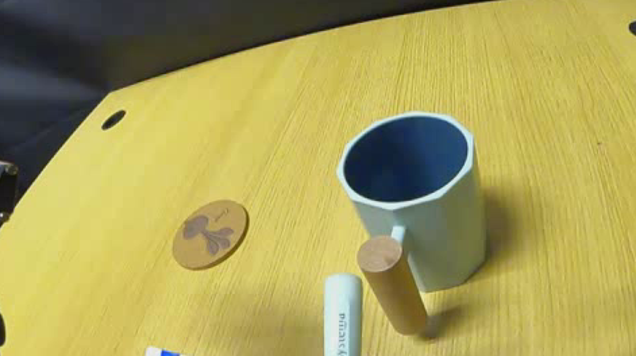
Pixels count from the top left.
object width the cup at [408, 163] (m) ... 0.068
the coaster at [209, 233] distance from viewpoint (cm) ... 39.5
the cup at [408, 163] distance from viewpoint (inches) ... 11.2
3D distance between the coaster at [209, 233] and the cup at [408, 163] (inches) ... 8.4
